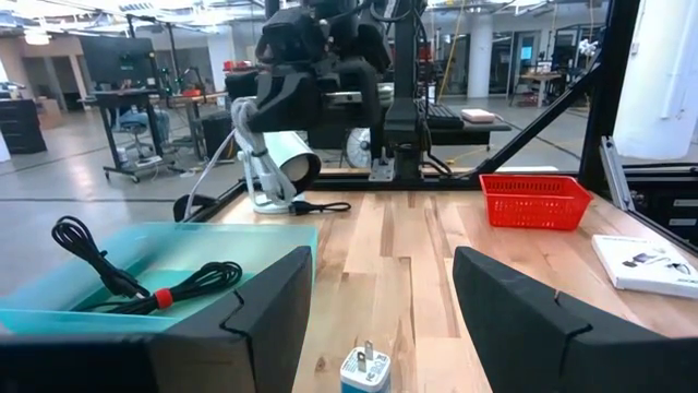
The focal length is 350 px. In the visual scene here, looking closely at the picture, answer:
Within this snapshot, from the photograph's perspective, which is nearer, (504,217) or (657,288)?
(657,288)

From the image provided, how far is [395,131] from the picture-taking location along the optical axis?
2.364 ft

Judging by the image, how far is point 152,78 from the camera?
3501 millimetres

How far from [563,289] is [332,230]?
14.78 inches

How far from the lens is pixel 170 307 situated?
45.0cm

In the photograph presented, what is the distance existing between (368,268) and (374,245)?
0.074m

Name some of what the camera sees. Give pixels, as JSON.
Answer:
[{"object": "coiled black cable", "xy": [200, 284]}]

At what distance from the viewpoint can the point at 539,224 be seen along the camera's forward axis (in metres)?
0.619

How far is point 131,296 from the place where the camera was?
1.405ft

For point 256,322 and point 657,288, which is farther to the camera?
point 657,288

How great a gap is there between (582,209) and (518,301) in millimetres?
628

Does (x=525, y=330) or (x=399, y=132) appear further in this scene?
(x=399, y=132)

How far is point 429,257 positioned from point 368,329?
7.34 inches

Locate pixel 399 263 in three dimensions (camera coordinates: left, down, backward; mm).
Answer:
(-72, 95, -536)

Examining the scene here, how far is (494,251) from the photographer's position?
1.826 feet

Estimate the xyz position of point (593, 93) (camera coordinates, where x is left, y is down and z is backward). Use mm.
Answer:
(-497, -221, -718)

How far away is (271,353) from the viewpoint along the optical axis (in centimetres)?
6.8

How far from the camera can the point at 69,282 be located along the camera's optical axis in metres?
0.420
